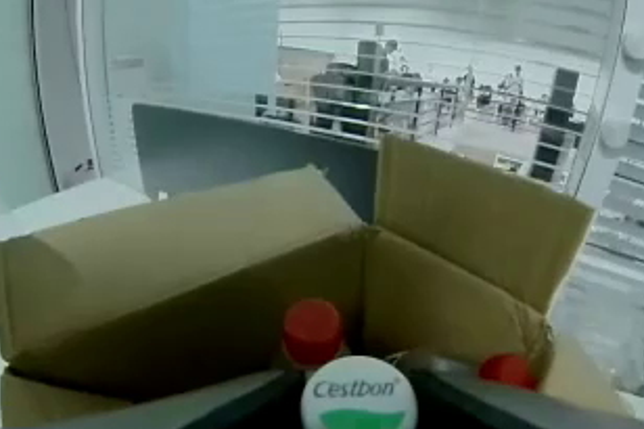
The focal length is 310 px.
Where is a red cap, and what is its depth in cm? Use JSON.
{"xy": [312, 327], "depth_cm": 15.9}
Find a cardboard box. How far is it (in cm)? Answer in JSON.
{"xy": [149, 302], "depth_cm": 17.7}
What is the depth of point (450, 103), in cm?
39.2
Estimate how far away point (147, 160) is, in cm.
66.2
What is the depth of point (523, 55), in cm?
32.4
